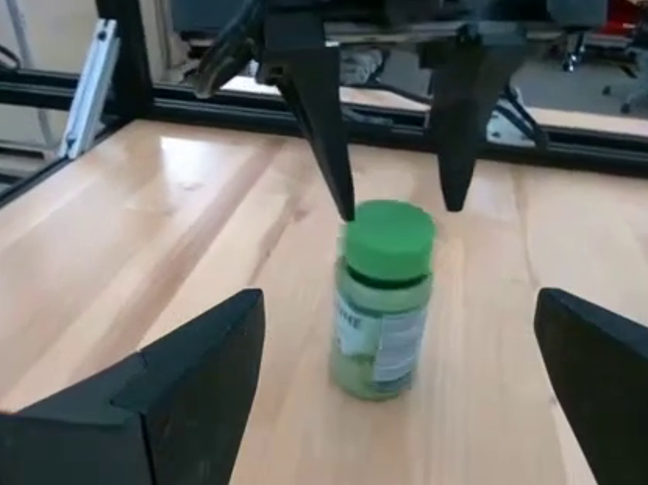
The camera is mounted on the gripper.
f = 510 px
Q1. how far is the green-capped medicine bottle near 384,320 off the gripper line vertically in the hand cam
[centimeters] Round it.
A1. down by 7

Q2. From the fingertips, how far forward (along the gripper axis) is the green-capped medicine bottle near 384,320 (centimeters)? Round it.
A2. 11

